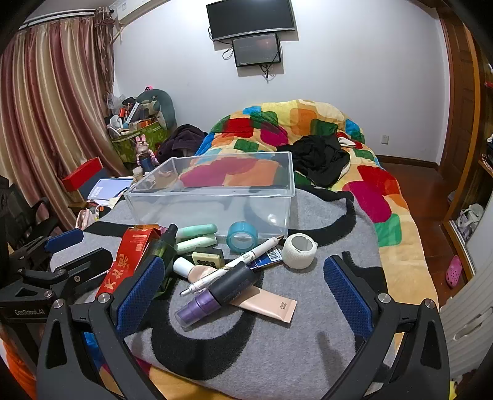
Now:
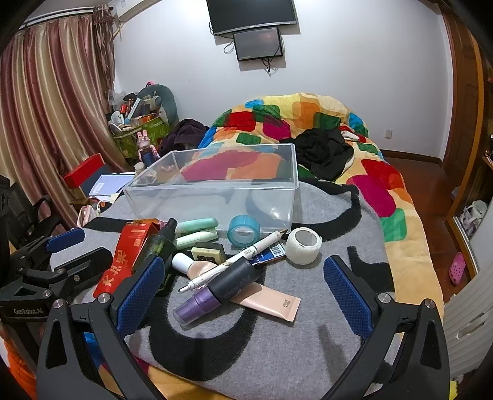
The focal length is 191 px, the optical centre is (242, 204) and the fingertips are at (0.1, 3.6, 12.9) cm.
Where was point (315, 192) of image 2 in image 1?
[312, 199]
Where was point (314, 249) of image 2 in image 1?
[310, 254]
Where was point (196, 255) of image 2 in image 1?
[196, 260]
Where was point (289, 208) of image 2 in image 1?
[286, 215]
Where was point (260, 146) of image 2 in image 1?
[258, 153]
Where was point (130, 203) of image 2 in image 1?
[131, 208]
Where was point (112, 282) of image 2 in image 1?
[114, 285]
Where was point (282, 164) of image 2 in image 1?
[279, 171]
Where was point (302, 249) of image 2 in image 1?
[298, 254]
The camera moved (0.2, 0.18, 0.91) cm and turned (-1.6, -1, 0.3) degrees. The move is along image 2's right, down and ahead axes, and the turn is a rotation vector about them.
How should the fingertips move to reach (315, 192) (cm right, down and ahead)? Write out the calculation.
In image 1: (312, 199)
Lens distortion: small
Without the rotation = (312, 199) rotated by (1.6, 1, -0.3) degrees = (316, 193)
Parallax in x = 316 − 315 = 1 px, too small to triangulate
Depth by eye ≈ 30.0 cm
Right of the camera ≈ 12.2 cm
Down from the camera ≈ -1.9 cm
From the fingertips = (right, down, depth) − fingertips = (12.2, -1.9, 30.0) − (0.1, 3.6, 12.9) = (12.1, -5.5, 17.1) cm
Would the fingertips close on that exact spot? no
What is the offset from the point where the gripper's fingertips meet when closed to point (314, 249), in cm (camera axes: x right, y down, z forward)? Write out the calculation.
In image 1: (310, 254)
Lens distortion: small
Without the rotation = (310, 254) rotated by (1.6, 1, -0.3) degrees = (314, 248)
Parallax in y = 248 − 249 = -1 px, too small to triangulate
Depth by eye ≈ 18.6 cm
Right of the camera ≈ 7.6 cm
Down from the camera ≈ 4.8 cm
From the fingertips = (right, down, depth) − fingertips = (7.6, 4.8, 18.6) − (0.1, 3.6, 12.9) = (7.5, 1.2, 5.7) cm
Would the fingertips close on that exact spot? no
